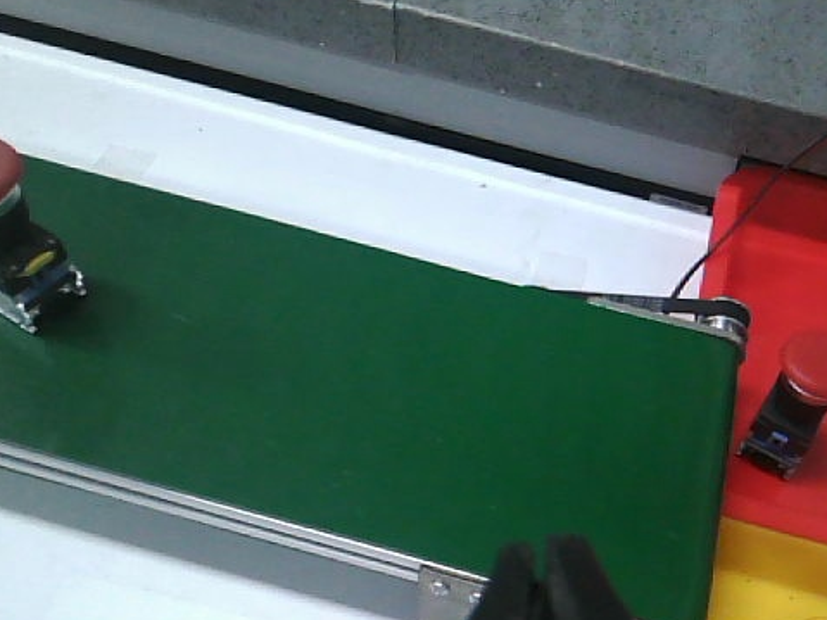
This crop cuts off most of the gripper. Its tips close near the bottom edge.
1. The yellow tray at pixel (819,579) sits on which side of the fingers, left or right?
right
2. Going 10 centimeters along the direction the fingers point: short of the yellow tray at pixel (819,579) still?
yes
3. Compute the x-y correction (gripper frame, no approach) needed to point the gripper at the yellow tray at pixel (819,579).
right by 12.7 centimeters, down by 15.7 centimeters
